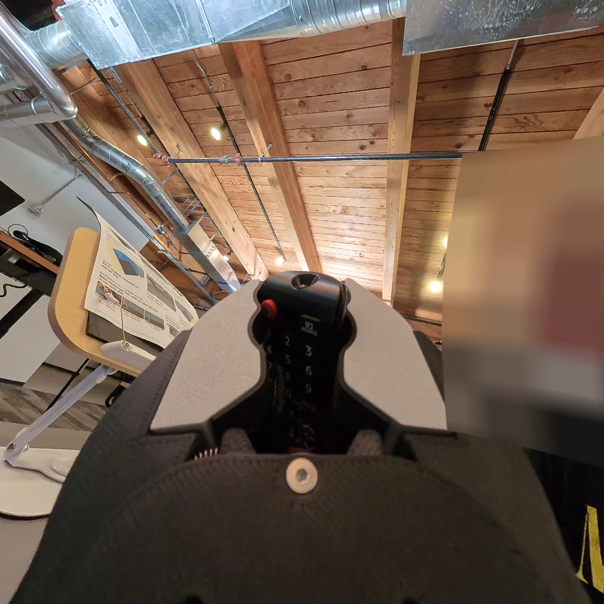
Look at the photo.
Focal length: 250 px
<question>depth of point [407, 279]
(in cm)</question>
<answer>380.4 centimetres</answer>
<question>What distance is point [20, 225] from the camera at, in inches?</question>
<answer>116.0 inches</answer>
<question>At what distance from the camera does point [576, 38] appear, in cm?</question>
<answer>149.5 centimetres</answer>
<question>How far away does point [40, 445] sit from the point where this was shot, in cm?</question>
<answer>40.5 centimetres</answer>
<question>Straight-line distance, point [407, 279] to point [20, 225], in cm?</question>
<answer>495.5 centimetres</answer>
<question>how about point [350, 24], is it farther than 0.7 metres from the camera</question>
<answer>yes</answer>
